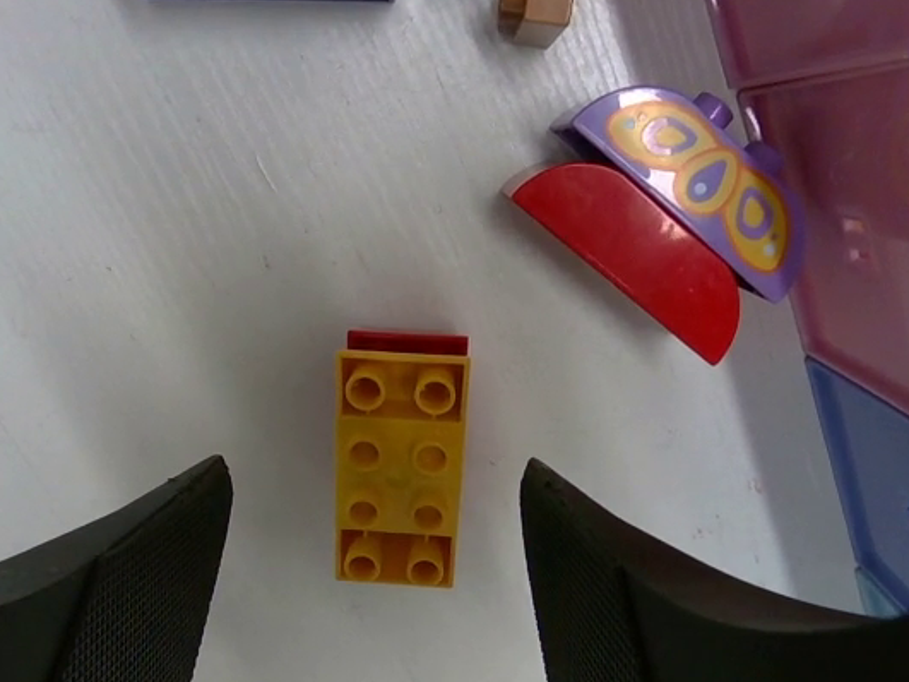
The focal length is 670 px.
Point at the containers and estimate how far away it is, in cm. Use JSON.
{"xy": [855, 48], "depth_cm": 11.3}
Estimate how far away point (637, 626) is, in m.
0.077
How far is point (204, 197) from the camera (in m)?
0.184
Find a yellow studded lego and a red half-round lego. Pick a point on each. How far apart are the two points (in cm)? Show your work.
Yellow studded lego: pixel (398, 494), depth ≈ 16.7 cm
Red half-round lego: pixel (632, 261), depth ≈ 15.2 cm
Offset across the image ≈ 7.7 cm
Depth offset = 16.7 - 15.2 = 1.5 cm
Distance = √(offset across the image² + depth offset²) = √(7.7² + 1.5²) = 7.8 cm
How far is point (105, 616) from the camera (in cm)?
8.7
